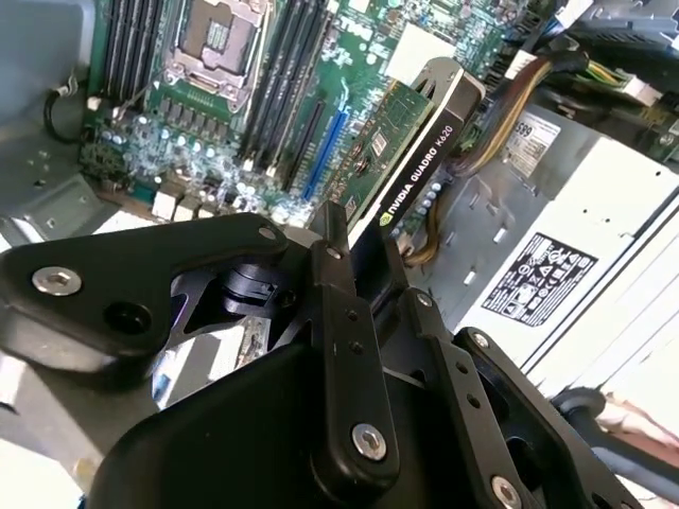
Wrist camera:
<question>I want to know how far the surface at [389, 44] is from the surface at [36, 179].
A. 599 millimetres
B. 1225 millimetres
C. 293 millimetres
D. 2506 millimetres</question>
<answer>C</answer>
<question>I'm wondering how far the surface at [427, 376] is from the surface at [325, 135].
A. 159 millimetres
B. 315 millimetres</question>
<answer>B</answer>
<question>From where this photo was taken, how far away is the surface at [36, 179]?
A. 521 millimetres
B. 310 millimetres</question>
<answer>B</answer>
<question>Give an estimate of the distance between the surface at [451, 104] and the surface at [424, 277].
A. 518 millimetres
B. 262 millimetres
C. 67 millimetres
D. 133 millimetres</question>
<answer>B</answer>
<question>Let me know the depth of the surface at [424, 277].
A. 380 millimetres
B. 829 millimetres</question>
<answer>A</answer>
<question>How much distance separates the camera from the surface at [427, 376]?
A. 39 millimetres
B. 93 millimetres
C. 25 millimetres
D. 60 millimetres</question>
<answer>B</answer>
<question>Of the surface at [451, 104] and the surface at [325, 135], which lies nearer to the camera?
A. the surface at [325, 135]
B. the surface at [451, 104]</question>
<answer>B</answer>
